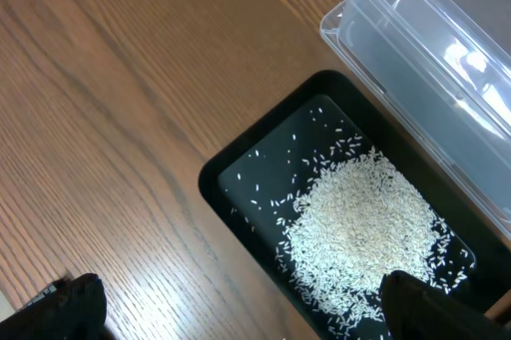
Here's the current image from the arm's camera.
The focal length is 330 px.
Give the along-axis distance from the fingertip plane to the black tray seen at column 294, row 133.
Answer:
0.269 m
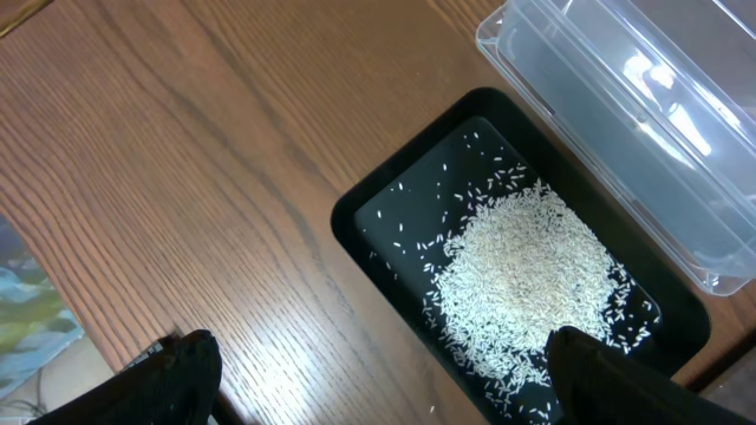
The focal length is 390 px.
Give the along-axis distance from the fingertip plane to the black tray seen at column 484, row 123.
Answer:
0.287 m
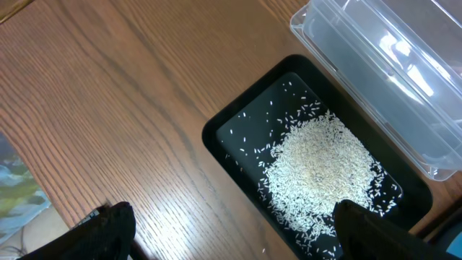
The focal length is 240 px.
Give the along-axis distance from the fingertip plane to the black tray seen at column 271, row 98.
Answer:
0.270 m
